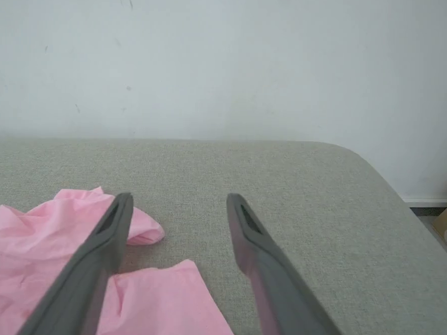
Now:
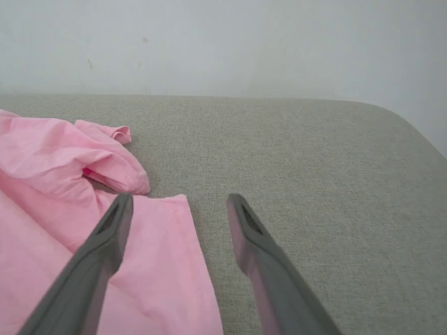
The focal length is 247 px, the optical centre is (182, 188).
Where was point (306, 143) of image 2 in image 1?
[270, 187]
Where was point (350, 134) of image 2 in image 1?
[310, 177]
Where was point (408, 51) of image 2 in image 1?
[364, 95]
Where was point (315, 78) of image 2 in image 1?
[283, 119]
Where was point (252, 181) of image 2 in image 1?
[220, 226]
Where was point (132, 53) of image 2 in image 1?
[117, 100]
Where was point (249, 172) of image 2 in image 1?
[218, 218]
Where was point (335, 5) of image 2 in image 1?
[296, 59]
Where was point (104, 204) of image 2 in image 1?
hidden
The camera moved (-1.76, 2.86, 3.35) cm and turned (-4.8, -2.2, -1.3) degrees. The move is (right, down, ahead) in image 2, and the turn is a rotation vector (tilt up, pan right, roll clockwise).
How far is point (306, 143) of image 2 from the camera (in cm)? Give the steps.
Same point in image 1: (270, 187)
Lens distortion: small
Corrected for the turn = (270, 187) rotated by (4.8, 2.2, 1.3) degrees = (281, 168)
Parallax in x = 281 - 306 = -25 px
Pixels from centre = 281 - 182 = 99 px
Depth = (focal length * move right - pixels from centre * move ahead) / parallax = (247 * (-1.76) - 99 * 3.35) / (-25) = (-434.72 - 331.65) / (-25) = -766.37 / (-25) = 30.7 cm
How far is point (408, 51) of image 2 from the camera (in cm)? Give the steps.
Same point in image 1: (364, 95)
Lens distortion: too large to triangulate
Depth by eye: about 43.9 cm
